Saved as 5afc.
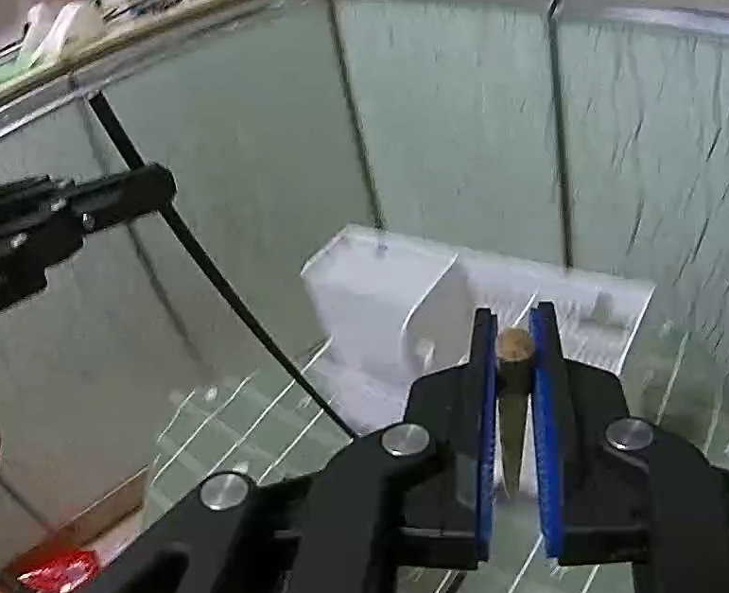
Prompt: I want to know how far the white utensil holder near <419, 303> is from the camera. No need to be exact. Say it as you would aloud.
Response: Fifteen inches.

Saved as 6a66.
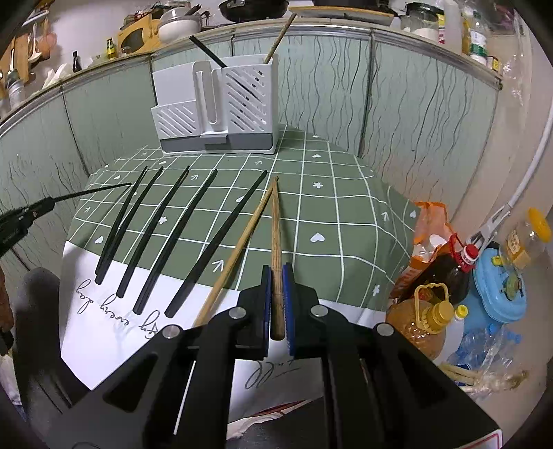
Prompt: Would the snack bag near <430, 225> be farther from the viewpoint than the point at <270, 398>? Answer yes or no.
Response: Yes.

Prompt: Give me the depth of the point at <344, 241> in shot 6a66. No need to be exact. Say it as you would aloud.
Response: Nine inches.

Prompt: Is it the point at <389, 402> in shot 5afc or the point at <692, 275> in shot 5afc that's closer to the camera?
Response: The point at <389, 402> in shot 5afc.

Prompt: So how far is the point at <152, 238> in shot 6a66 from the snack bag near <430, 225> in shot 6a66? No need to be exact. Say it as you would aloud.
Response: Twenty-eight inches.

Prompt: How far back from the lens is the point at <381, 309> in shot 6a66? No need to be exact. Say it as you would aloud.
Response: Ten inches.

